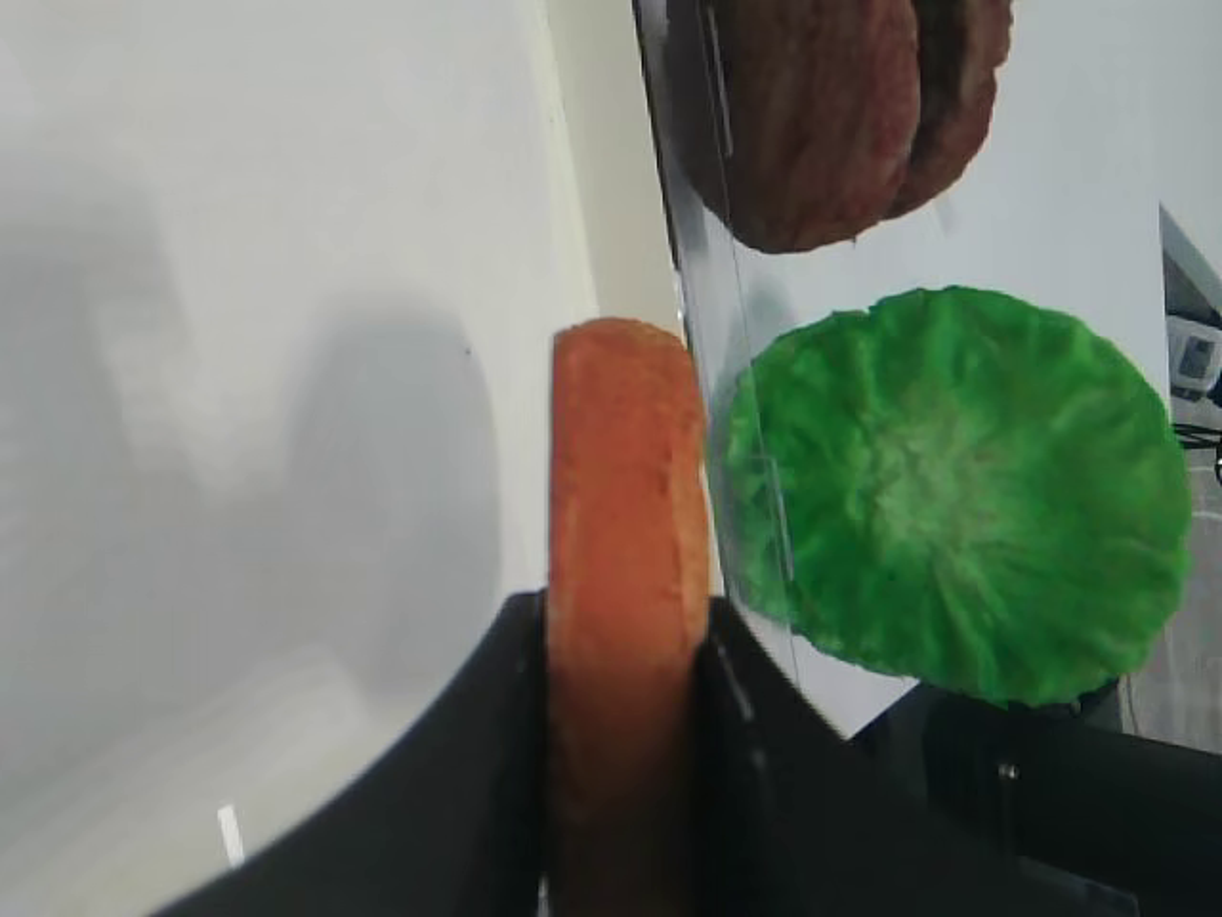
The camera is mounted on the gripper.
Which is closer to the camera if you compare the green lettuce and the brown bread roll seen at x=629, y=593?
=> brown bread roll
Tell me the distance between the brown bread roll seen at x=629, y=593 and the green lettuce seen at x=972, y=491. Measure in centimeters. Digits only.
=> 19.5
